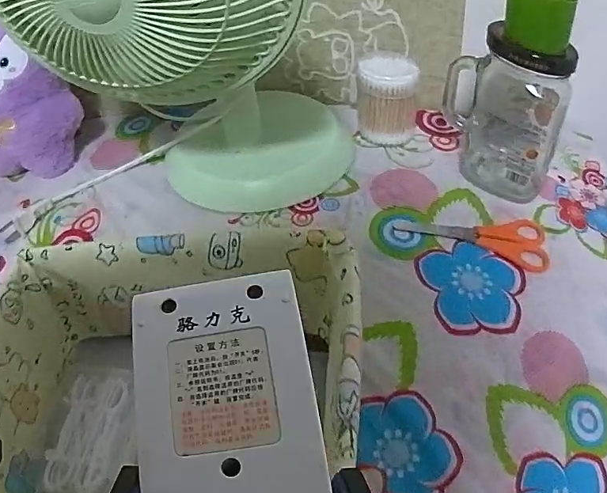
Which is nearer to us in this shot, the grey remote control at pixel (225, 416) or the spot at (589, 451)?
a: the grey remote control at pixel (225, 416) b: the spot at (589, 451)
a

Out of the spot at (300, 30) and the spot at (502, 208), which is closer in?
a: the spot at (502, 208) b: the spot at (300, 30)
a

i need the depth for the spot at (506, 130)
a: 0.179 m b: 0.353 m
b

